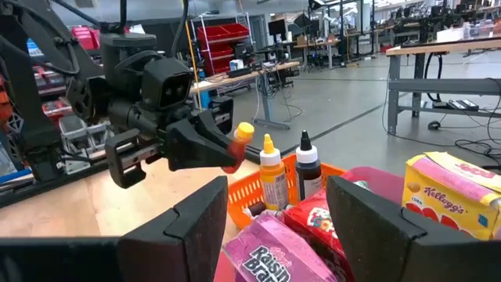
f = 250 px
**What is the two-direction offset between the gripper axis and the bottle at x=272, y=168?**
Right by 1.6 centimetres, down by 9.3 centimetres

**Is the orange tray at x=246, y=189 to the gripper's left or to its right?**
Left

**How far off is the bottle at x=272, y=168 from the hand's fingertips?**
22.7 centimetres

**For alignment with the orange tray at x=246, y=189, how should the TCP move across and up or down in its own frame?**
Left by 1.9 centimetres, down by 13.6 centimetres

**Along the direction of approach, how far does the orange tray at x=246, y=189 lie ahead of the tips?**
22.4 centimetres

